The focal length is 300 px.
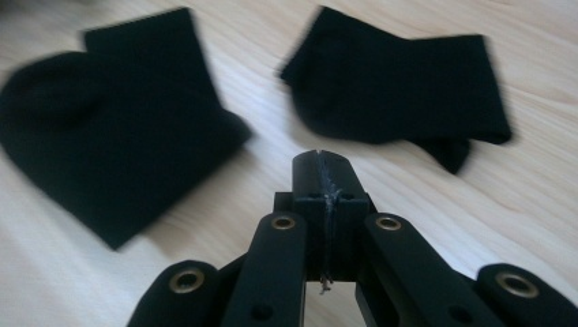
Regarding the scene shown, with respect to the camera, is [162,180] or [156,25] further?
[156,25]

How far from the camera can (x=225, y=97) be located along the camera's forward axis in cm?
18.3

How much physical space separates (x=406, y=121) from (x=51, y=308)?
0.20 meters

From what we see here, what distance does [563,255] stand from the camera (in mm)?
147

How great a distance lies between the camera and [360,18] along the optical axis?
215 mm

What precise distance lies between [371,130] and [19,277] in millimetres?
190

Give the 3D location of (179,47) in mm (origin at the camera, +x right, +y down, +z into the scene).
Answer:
(-72, -76, 194)

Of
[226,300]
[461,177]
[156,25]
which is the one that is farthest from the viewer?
[156,25]

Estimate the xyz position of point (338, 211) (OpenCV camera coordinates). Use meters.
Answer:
(0.013, 0.013, 0.079)

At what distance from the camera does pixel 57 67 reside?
17.3 centimetres

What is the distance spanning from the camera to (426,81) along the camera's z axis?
0.18 meters

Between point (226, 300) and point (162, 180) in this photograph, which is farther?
point (162, 180)

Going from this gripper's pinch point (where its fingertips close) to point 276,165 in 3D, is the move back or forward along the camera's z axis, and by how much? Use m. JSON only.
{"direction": "forward", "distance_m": 0.051}

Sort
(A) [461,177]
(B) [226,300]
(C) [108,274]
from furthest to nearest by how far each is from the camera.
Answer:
1. (A) [461,177]
2. (C) [108,274]
3. (B) [226,300]

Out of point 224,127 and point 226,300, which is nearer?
point 226,300

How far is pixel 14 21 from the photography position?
20.8 cm

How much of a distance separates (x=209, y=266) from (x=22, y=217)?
147 mm

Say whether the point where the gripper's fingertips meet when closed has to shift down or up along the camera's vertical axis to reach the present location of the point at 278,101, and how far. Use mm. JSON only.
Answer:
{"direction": "up", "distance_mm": 44}

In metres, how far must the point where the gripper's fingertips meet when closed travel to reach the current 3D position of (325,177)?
0.02

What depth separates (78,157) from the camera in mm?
153

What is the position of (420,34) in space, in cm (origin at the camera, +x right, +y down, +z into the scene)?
(9.4, -9.2, 21.0)

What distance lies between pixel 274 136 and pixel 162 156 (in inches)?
2.43

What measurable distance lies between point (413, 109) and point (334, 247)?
0.390 ft

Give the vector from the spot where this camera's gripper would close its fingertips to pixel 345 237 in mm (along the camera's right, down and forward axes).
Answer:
(7, 14, -32)

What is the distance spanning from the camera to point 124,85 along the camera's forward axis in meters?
0.17

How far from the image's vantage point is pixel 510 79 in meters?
0.19

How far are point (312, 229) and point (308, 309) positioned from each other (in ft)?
0.23
